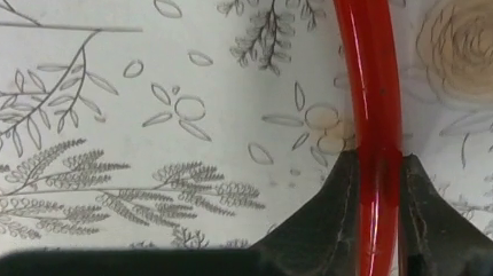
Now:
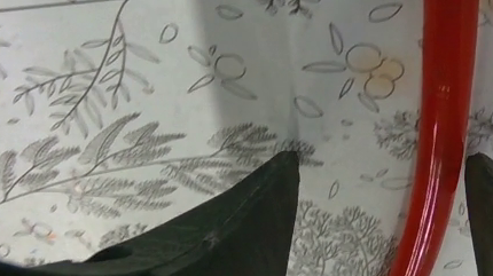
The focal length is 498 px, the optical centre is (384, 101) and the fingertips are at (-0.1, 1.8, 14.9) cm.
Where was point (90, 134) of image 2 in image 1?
[25, 154]
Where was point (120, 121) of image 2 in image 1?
[63, 145]
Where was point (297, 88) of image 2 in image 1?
[253, 136]
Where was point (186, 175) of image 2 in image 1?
[122, 204]
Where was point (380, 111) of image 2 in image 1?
[328, 166]
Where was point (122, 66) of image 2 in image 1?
[76, 93]
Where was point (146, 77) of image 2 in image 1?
[100, 106]
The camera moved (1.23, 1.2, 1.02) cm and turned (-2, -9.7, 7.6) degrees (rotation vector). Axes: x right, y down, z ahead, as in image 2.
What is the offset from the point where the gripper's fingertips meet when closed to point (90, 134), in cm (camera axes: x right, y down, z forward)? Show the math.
Match in image 1: (25, 154)
Lens distortion: small
Without the rotation = (25, 154) rotated by (2, 9.7, -7.6) degrees = (149, 169)
Parallax in x = 149 - 90 = 59 px
Pixels from centre = 149 - 384 = -235 px
Depth = (focal length * move right - pixels from centre * move ahead) / parallax = (498 * 1.23 - (-235) * 1.02) / 59 = (612.54 - (-239.7)) / 59 = 852.24 / 59 = 14.4 cm
Right of the camera = (x - centre x) * depth / focal length = (90 - 384) * 14.4 / 498 = -8.5 cm
Down from the camera = (y - centre y) * depth / focal length = (134 - 101) * 14.4 / 498 = 1.0 cm
Offset = (right, down, depth) - fingertips = (-8.5, 1.0, 14.4) - (-0.1, 1.8, 14.9) = (-8.4, -0.8, -0.5) cm
Between the fingers? no
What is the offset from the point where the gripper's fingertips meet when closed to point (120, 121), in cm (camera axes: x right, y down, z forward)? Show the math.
Match in image 1: (63, 145)
Lens distortion: small
Without the rotation = (63, 145) rotated by (2, 9.7, -7.6) degrees = (179, 158)
Parallax in x = 179 - 120 = 59 px
Pixels from centre = 179 - 384 = -205 px
Depth = (focal length * move right - pixels from centre * move ahead) / parallax = (498 * 1.23 - (-205) * 1.02) / 59 = (612.54 - (-209.1)) / 59 = 821.64 / 59 = 13.9 cm
Right of the camera = (x - centre x) * depth / focal length = (120 - 384) * 13.9 / 498 = -7.4 cm
Down from the camera = (y - centre y) * depth / focal length = (121 - 101) * 13.9 / 498 = 0.6 cm
Offset = (right, down, depth) - fingertips = (-7.4, 0.6, 13.9) - (-0.1, 1.8, 14.9) = (-7.3, -1.2, -1.0) cm
Between the fingers? no
